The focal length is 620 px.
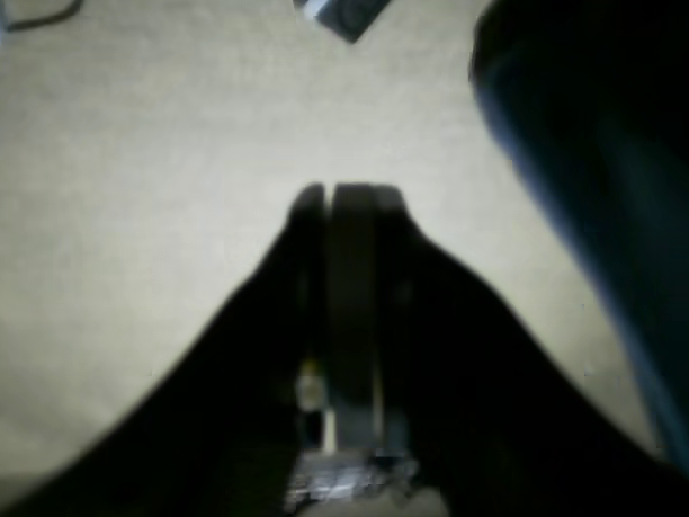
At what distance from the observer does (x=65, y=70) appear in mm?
858

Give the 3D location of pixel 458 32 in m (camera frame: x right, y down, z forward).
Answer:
(0.165, -0.324, 0.889)

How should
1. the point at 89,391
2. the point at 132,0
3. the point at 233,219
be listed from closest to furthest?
the point at 132,0
the point at 233,219
the point at 89,391

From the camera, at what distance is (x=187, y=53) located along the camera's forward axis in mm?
863

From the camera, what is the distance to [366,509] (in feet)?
5.906

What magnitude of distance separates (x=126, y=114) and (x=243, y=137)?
0.171 m

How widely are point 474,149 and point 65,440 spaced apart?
119.5 cm

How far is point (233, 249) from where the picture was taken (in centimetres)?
115.0

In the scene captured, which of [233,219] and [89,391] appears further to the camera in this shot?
[89,391]

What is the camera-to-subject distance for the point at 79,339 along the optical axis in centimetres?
126.1

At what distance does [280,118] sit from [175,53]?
0.178 m

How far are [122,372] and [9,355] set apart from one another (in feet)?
0.718

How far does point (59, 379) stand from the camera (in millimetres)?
1341

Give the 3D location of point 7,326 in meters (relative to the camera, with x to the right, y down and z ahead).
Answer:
(-0.642, 0.130, 1.202)

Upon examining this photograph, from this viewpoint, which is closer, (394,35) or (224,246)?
(394,35)

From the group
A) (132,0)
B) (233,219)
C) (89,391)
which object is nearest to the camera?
(132,0)

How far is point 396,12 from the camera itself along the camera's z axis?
85.9 centimetres

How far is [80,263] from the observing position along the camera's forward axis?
1.116 m

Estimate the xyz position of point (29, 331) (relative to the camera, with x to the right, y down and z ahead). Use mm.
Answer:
(-609, 143, 1222)

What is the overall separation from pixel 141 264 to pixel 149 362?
0.304 m

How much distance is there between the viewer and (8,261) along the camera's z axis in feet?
3.564

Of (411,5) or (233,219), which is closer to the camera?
(411,5)

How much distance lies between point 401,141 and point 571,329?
676 millimetres
